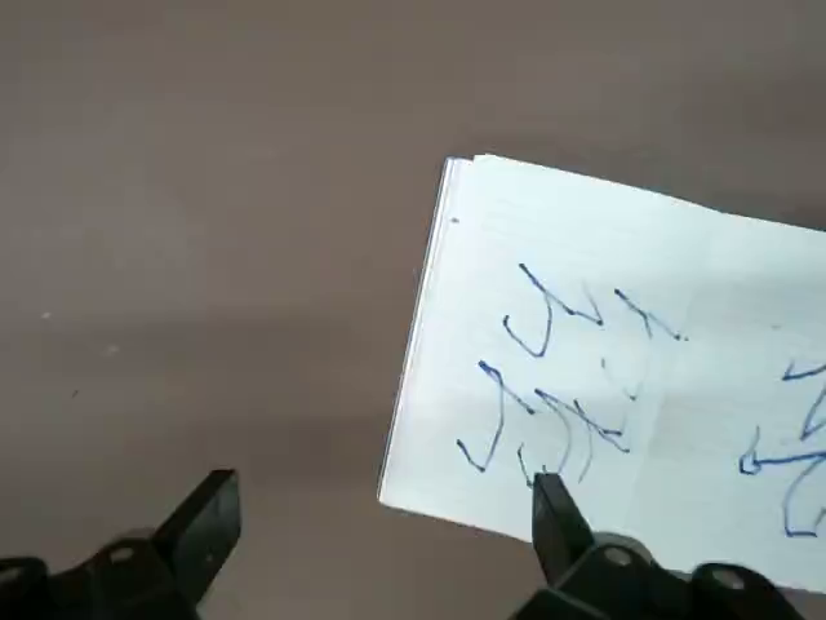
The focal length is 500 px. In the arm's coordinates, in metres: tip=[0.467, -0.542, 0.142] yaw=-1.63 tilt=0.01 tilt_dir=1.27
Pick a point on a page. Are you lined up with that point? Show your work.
Page: at (563, 278)
Where the gripper would land: (407, 372)
Error right in the picture ~ 0.088 m
Error up in the picture ~ 0.056 m
Picture right, in the arm's axes = (cos(yaw), sin(yaw)) = (cos(-1.63), sin(-1.63)) = (-0.059, -0.998)
Picture up, in the arm's axes = (-sin(yaw), cos(yaw)) = (0.998, -0.059)
Move = error right * picture right + error up * picture up = 0.088 * (-0.059, -0.998) + 0.056 * (0.998, -0.059) = (0.051, -0.091) m
Target = tip + move = (0.467, -0.542) + (0.051, -0.091) = (0.518, -0.633) m
Distance to move = sqrt(0.051**2 + (-0.091)**2) = 0.104 m
Lined up (within 0.02 m)? 0.104 >= 0.02, so no
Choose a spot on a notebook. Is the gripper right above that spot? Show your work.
Notebook: at (621, 339)
Where the gripper would land: (407, 372)
Error right in the picture ~ 0.122 m
Error up in the picture ~ 0.021 m
Picture right, in the arm's axes = (cos(yaw), sin(yaw)) = (cos(-1.63), sin(-1.63)) = (-0.059, -0.998)
Picture up, in the arm's axes = (-sin(yaw), cos(yaw)) = (0.998, -0.059)
Move = error right * picture right + error up * picture up = 0.122 * (-0.059, -0.998) + 0.021 * (0.998, -0.059) = (0.014, -0.123) m
Target = tip + move = (0.467, -0.542) + (0.014, -0.123) = (0.481, -0.665) m
Distance to move = sqrt(0.014**2 + (-0.123)**2) = 0.124 m
Lined up (within 0.02 m)? 0.124 >= 0.02, so no
